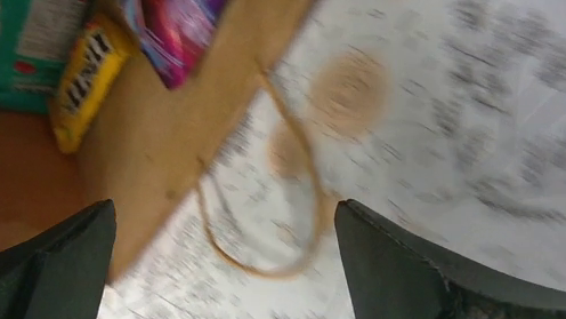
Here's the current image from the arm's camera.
Keeping the camera still, which direction would the small yellow packet have to move to be centred left-to-right in the image? Answer left or right. right
with the small yellow packet as reference, is the brown kraft up or down in the image down
Horizontally in the image, which side of the gripper is the brown kraft on? left
